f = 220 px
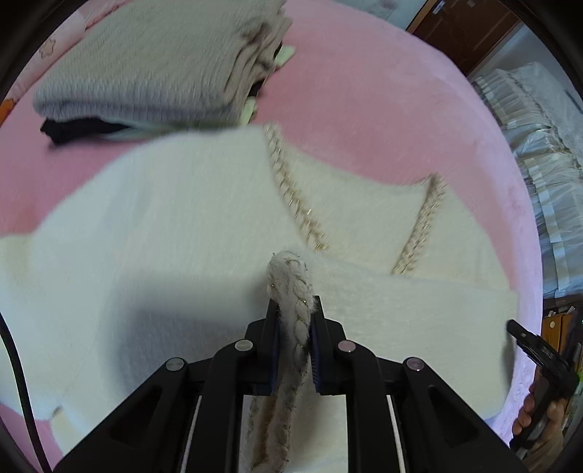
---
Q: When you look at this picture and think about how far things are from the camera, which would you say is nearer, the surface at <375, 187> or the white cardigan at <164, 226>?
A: white cardigan at <164, 226>
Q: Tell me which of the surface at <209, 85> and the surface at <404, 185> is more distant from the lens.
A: surface at <404, 185>
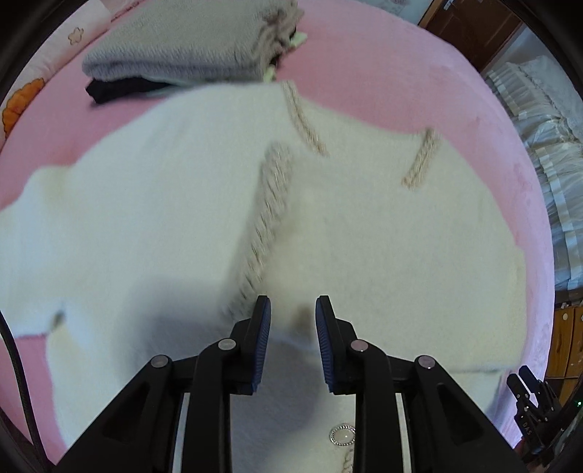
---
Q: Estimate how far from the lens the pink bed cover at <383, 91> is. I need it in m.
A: 0.254
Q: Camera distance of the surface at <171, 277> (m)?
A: 0.143
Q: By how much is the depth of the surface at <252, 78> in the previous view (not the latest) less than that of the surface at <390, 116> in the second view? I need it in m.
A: 0.066
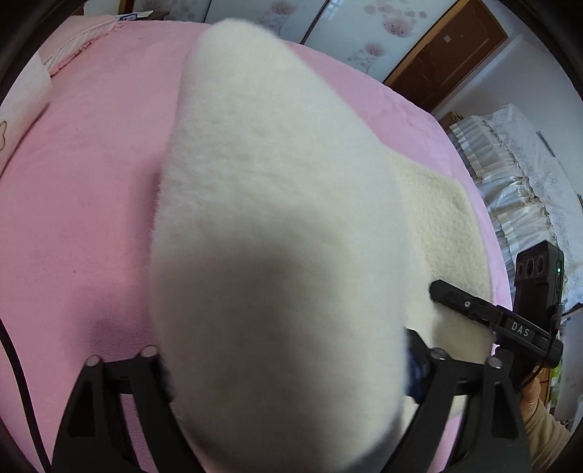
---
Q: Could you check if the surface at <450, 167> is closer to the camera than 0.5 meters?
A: No.
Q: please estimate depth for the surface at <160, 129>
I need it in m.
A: 0.268
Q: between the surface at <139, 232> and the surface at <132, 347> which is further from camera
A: surface at <139, 232>
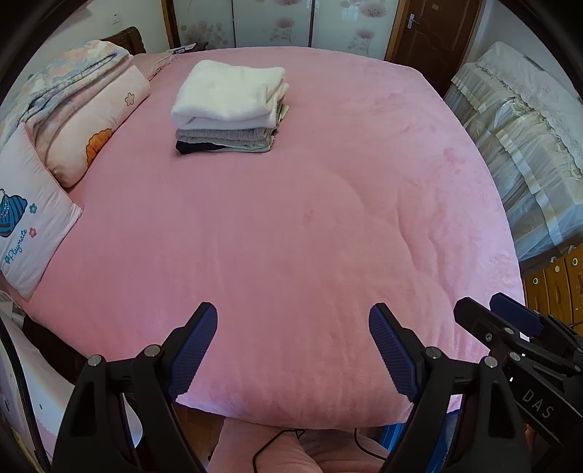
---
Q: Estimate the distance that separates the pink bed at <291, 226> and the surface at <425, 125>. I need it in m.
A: 0.679
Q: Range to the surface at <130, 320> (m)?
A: 0.336
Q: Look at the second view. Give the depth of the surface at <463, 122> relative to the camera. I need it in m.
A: 0.283
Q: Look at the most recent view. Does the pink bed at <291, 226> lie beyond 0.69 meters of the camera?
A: No.
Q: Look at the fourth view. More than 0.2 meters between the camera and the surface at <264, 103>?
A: Yes.
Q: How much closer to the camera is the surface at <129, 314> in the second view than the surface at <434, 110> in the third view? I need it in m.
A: 2.000
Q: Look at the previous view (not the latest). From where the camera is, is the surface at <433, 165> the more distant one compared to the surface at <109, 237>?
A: Yes.
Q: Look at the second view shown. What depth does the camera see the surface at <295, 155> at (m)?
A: 0.183
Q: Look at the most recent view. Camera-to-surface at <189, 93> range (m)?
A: 0.417
